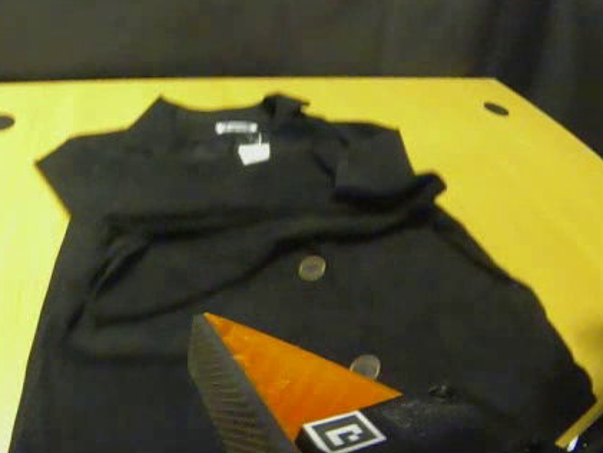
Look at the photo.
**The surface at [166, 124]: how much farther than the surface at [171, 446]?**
28.3 cm

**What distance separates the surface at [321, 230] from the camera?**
38.2 cm

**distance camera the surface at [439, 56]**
86.9 cm

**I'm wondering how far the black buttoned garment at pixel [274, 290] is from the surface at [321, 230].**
7.1 cm

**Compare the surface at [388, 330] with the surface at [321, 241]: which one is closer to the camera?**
The surface at [388, 330]

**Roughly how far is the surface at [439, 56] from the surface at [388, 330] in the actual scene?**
73.1 cm

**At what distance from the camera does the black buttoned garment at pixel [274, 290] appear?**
34.4 cm

